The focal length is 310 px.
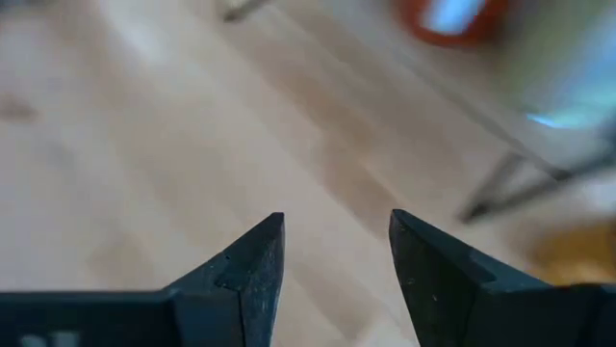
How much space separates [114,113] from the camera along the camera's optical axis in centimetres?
39.0

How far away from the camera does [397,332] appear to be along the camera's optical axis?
0.296 meters

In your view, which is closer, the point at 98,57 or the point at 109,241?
the point at 109,241

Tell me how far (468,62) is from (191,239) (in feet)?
1.336

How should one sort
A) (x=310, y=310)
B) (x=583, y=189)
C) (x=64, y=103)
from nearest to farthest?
(x=310, y=310)
(x=583, y=189)
(x=64, y=103)

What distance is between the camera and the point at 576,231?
12.83 inches

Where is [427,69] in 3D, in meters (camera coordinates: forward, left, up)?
(0.406, -0.157, 0.134)

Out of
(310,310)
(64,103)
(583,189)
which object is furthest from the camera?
(64,103)

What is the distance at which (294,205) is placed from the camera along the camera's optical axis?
13.48 inches

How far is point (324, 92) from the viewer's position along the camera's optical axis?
39.5 cm

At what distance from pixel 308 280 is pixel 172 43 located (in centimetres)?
35.9

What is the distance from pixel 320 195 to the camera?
346 mm

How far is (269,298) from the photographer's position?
0.257 feet

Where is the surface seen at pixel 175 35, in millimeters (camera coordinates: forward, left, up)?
(433, 184, 192)

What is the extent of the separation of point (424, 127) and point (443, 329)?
33.3 cm

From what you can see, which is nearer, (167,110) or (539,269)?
(539,269)

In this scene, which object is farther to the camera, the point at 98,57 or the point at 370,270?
the point at 98,57

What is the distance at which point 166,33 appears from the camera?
1.427ft

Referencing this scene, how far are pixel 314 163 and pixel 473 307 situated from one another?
0.302 m

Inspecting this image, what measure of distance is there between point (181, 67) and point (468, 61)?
380 millimetres

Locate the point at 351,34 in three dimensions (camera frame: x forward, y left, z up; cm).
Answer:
(42.9, -6.1, 19.1)

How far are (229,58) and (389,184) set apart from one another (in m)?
0.266

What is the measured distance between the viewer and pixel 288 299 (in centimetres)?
30.8
